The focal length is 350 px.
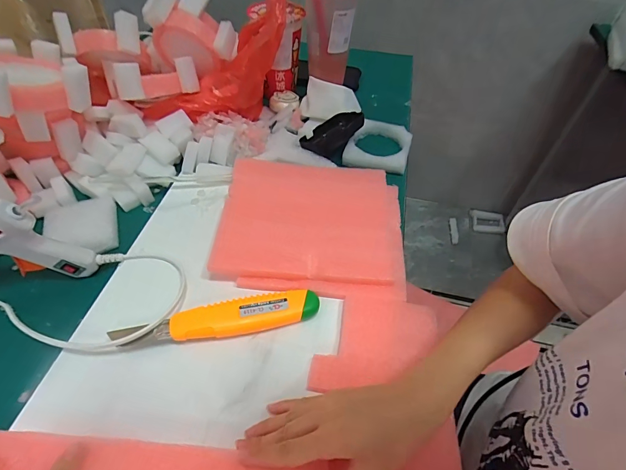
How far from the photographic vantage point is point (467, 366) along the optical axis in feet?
0.95

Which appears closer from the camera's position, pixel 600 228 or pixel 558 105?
pixel 600 228

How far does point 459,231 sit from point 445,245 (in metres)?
0.09

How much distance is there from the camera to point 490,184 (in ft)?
4.56

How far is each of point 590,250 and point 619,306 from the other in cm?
4.0

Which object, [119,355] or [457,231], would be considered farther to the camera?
[457,231]

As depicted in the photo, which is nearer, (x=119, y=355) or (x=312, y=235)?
(x=119, y=355)

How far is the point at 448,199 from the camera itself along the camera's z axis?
1.46 metres

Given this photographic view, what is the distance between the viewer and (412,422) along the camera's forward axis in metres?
0.25

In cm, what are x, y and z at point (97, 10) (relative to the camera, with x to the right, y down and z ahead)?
(-45.4, -47.2, 74.0)

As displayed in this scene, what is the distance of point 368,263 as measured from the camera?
38.0cm

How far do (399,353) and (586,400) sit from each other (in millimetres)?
138

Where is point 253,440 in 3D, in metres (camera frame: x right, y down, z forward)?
(-0.046, 0.161, 0.278)

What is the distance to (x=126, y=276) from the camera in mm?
376

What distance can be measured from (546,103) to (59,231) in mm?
1333

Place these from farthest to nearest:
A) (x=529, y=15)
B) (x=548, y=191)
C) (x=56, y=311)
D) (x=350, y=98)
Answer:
1. (x=548, y=191)
2. (x=529, y=15)
3. (x=350, y=98)
4. (x=56, y=311)

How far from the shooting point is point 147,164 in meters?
0.46

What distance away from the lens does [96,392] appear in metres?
0.31

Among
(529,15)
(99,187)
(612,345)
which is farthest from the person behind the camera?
(529,15)

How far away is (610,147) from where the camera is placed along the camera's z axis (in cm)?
119.1

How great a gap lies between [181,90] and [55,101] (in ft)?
0.47

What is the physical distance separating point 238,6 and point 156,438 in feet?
4.10

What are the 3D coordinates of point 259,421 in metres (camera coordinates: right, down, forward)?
(-0.044, 0.153, 0.292)
